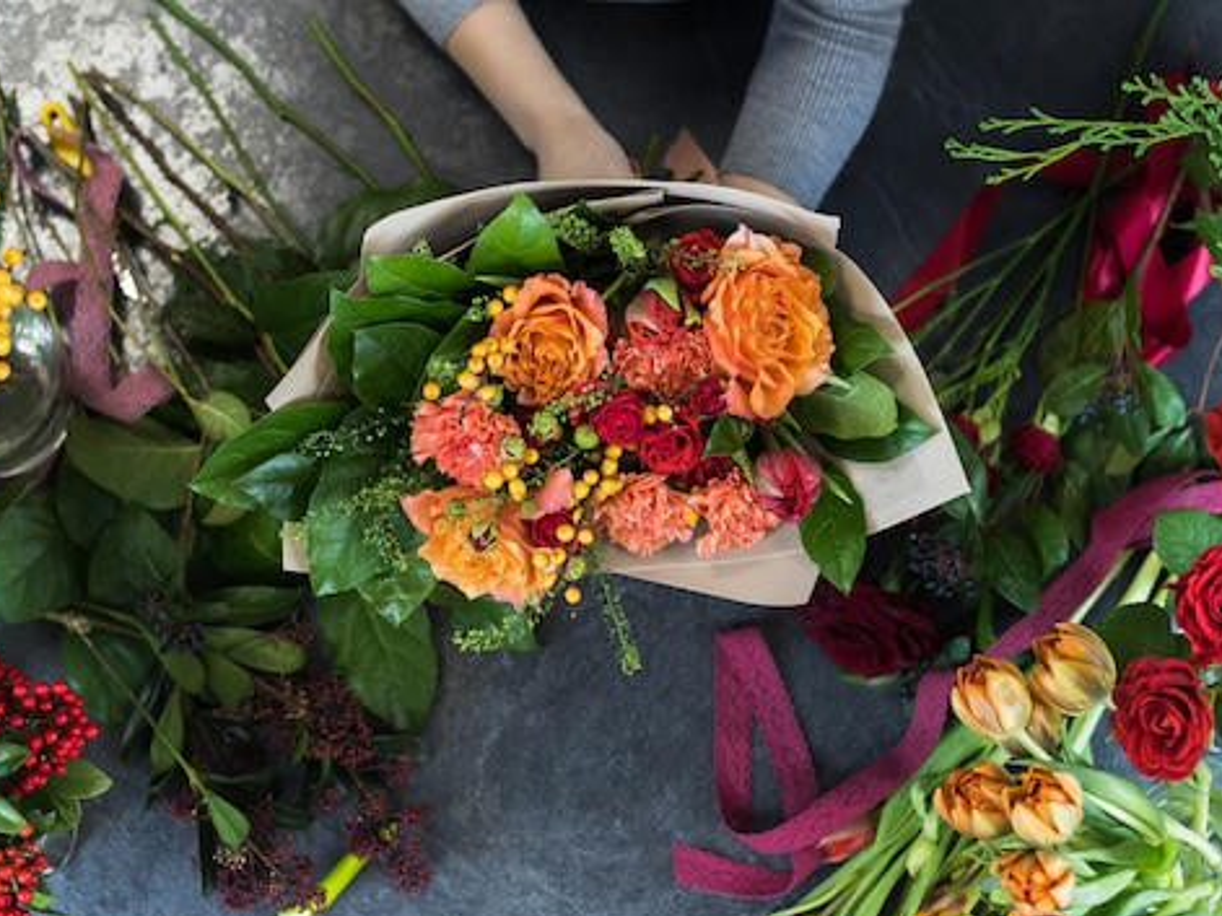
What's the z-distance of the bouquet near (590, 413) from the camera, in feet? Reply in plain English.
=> Depth: 3.6 ft.
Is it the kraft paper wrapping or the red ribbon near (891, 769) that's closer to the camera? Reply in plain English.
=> It's the kraft paper wrapping.
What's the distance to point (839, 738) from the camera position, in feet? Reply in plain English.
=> 4.9 ft.
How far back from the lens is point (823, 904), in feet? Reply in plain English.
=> It's 4.8 ft away.
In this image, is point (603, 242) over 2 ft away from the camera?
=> yes
